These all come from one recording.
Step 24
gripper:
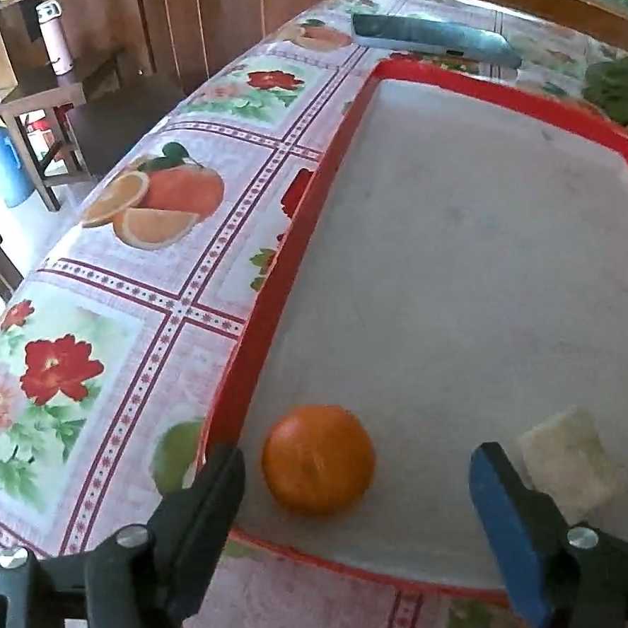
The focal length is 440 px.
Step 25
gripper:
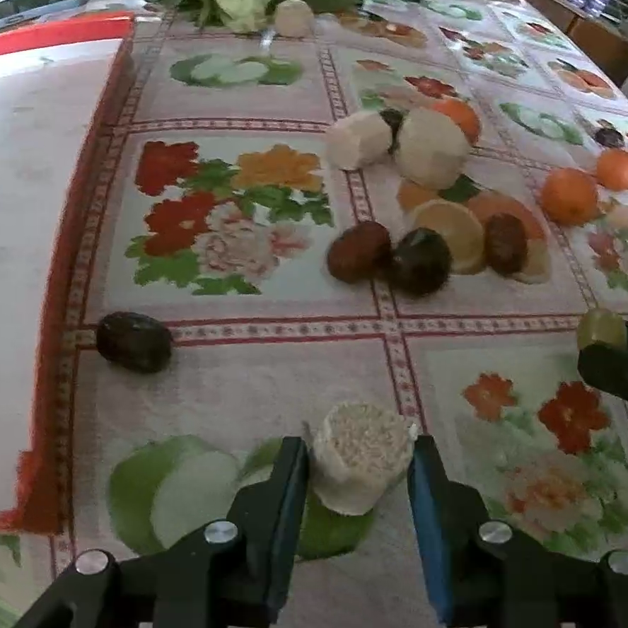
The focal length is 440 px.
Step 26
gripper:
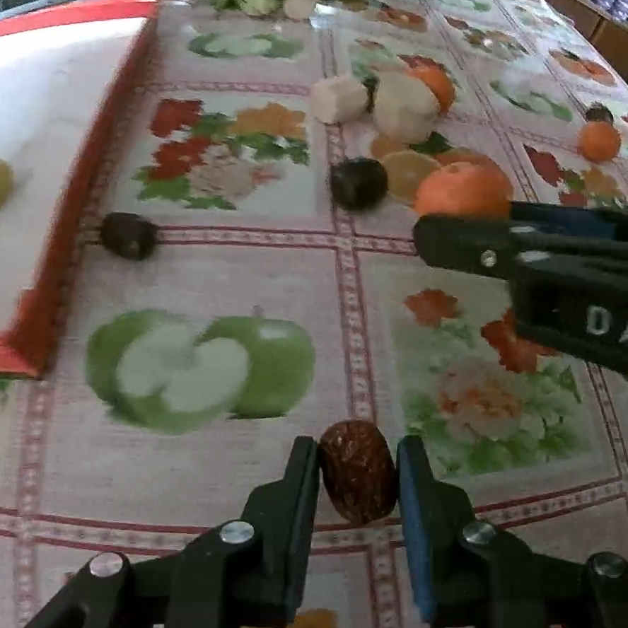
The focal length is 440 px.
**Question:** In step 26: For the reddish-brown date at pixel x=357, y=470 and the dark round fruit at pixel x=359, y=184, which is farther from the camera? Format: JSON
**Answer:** {"value": "dark round fruit"}

